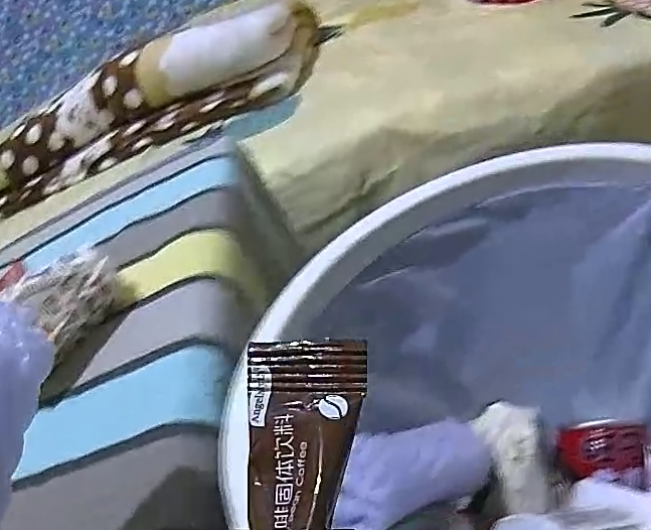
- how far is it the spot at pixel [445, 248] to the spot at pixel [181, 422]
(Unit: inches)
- 5.8 inches.
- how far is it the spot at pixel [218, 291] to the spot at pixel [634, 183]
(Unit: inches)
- 8.2 inches.
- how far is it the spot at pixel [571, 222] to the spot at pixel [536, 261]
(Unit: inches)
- 1.0 inches.
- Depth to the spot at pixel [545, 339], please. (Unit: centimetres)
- 29.6 centimetres.
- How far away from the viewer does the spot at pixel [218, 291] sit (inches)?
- 12.4 inches.
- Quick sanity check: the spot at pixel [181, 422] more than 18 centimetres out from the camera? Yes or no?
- Yes.
